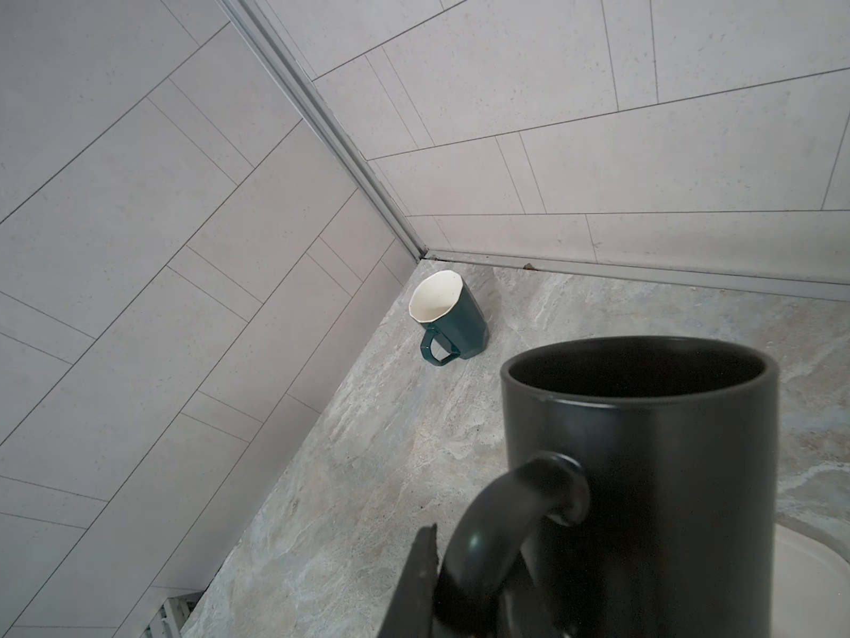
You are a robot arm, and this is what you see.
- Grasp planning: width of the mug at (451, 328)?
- 8.3 centimetres
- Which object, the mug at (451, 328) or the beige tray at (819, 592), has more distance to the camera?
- the mug
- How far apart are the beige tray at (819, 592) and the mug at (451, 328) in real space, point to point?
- 40.3 centimetres
